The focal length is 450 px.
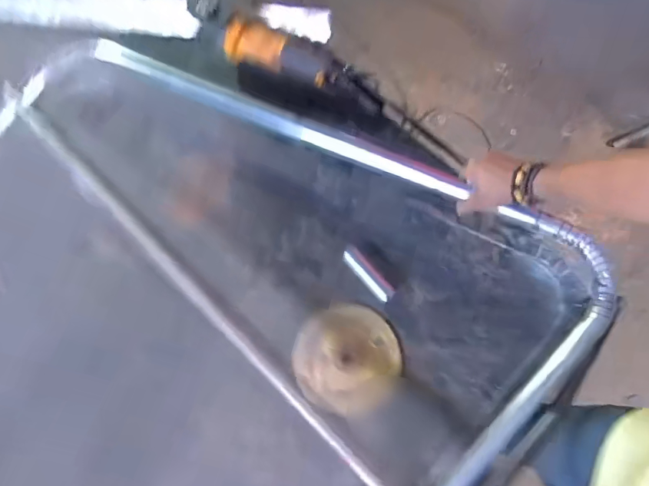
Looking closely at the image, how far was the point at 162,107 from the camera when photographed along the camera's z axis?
0.935 m

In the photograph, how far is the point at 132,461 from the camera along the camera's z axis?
729 millimetres

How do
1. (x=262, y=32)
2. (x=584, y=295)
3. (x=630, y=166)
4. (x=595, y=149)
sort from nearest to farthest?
(x=630, y=166) < (x=584, y=295) < (x=262, y=32) < (x=595, y=149)

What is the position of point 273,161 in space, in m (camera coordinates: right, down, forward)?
(-0.094, -0.151, 0.871)

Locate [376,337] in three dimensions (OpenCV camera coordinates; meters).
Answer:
(0.091, 0.164, 0.761)

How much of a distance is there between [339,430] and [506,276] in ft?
1.279

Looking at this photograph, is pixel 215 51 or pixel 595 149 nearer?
pixel 215 51

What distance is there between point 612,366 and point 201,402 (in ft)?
3.828

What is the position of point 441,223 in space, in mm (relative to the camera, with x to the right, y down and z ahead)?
(211, -35, 795)

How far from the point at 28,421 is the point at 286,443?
1.291 feet

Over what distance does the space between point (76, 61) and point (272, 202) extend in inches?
18.09

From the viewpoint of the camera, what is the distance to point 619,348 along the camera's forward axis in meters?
1.234

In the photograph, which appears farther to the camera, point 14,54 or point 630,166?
point 14,54

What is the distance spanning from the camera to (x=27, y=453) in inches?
28.08

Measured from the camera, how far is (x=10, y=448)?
70.9 cm

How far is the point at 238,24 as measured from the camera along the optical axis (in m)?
0.862

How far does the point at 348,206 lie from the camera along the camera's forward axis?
816 mm

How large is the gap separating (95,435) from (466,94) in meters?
1.443

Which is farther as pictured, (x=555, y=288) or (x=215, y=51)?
(x=215, y=51)

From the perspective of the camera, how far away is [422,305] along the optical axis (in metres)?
0.767

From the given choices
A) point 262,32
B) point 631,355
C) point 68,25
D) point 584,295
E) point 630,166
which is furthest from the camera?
point 631,355

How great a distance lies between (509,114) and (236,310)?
3.997 feet

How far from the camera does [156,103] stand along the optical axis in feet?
3.072
